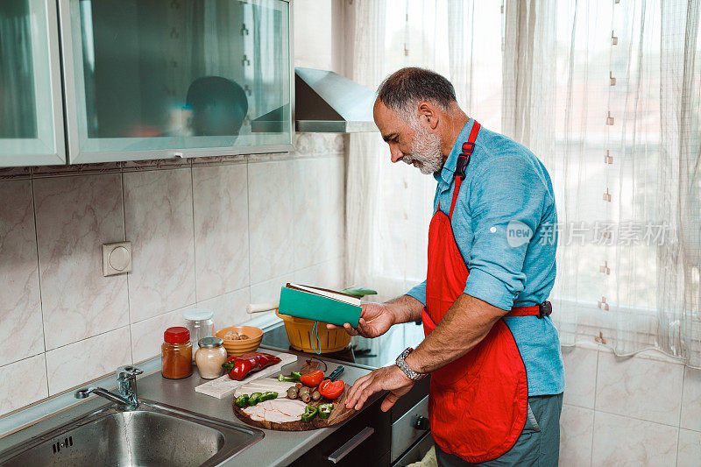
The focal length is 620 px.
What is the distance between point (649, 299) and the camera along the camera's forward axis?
2.24m

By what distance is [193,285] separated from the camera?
2027 millimetres

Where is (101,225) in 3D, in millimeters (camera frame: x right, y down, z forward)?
(-680, -22, 1705)

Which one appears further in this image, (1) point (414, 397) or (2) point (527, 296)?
(1) point (414, 397)

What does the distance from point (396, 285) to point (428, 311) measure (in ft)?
3.46

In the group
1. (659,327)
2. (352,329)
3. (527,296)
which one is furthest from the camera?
(659,327)

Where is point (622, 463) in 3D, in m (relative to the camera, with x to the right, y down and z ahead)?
(1.07, 0.90, 2.45)

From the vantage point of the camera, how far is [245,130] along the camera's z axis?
1670mm

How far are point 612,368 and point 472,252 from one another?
132 centimetres

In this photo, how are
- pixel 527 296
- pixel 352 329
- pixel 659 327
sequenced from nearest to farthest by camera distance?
pixel 527 296 → pixel 352 329 → pixel 659 327

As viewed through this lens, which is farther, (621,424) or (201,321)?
(621,424)

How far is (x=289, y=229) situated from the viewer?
2477 millimetres

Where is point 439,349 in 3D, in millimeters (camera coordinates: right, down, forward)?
(203, 264, 1426)

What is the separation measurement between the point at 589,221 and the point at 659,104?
46 centimetres

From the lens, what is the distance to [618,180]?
2.23m

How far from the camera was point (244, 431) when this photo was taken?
150 cm

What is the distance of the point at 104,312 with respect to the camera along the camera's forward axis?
1731mm

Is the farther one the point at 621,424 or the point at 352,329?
the point at 621,424

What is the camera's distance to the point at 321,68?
255 cm

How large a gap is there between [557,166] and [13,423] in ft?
6.25

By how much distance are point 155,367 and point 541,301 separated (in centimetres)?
113

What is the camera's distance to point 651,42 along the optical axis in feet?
6.93

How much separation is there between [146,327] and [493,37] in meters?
1.63
